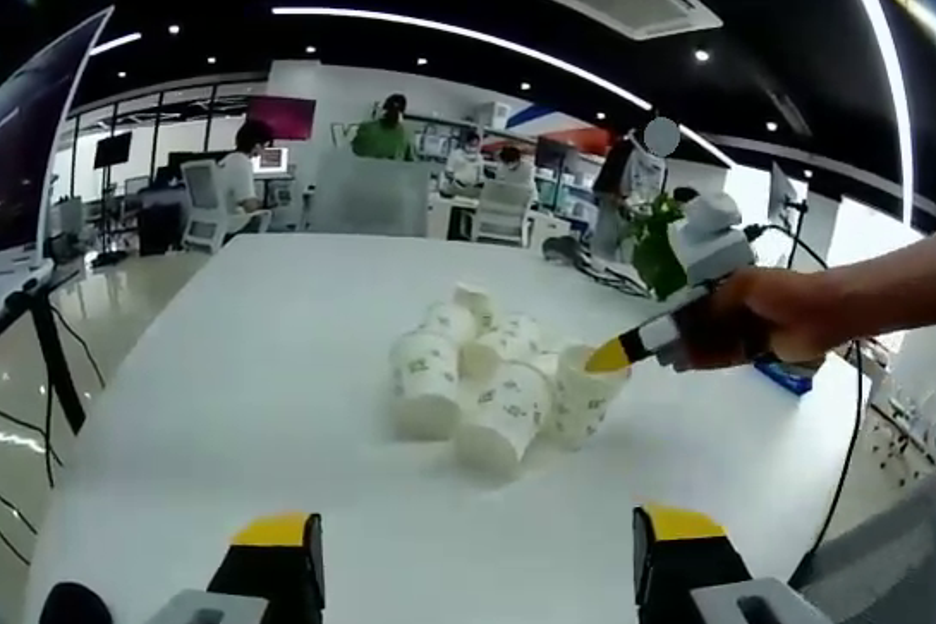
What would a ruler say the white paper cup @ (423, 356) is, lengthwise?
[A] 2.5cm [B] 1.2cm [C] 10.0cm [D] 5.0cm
[C]
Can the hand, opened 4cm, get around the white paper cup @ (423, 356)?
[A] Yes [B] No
[B]
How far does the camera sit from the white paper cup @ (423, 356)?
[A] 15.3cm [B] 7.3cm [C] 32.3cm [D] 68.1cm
[C]
